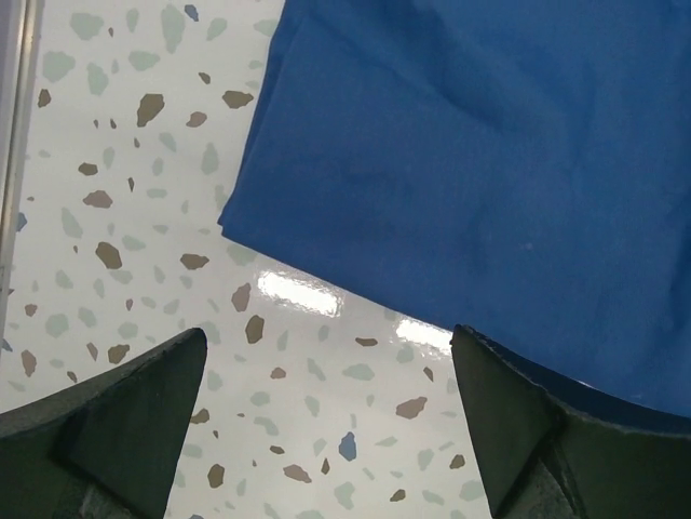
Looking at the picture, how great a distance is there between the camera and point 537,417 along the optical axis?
83 millimetres

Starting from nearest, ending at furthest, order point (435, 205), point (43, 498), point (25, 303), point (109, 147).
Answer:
1. point (43, 498)
2. point (435, 205)
3. point (109, 147)
4. point (25, 303)

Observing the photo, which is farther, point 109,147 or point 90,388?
point 109,147

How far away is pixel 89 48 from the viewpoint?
0.262m

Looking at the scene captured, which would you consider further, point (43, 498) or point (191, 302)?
point (191, 302)

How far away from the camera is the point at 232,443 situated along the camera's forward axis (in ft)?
0.980

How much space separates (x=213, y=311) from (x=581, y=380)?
23.7cm

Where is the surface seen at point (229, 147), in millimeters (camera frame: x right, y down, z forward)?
(-77, -72, 261)

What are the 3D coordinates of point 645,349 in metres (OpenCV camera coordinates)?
(0.172, 0.051, 0.244)

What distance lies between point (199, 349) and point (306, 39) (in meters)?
0.190

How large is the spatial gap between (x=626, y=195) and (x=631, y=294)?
0.057 m

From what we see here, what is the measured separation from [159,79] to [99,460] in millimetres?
244

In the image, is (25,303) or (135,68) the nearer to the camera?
(135,68)

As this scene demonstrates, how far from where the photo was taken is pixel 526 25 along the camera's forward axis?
8.85 inches

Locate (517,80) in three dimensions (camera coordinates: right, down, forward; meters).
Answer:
(0.091, -0.100, 0.230)

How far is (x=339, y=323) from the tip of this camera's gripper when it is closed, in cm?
12.5

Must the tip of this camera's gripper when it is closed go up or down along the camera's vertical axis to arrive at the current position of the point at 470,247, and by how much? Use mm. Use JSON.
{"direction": "up", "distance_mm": 34}

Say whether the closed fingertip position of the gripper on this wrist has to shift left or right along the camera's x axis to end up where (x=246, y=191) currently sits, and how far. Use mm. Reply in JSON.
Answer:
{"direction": "left", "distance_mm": 55}

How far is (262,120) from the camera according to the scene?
0.810ft

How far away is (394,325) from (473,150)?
4.55 inches

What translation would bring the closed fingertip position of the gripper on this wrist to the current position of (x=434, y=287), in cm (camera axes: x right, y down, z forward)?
(5.8, -1.0, 10.7)

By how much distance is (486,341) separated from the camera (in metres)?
0.123

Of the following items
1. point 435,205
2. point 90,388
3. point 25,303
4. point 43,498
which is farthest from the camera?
point 25,303

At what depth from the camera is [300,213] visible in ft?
0.851

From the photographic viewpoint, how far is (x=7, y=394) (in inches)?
12.55

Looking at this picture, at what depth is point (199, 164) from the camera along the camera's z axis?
266 millimetres

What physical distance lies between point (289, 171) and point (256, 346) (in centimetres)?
11.8
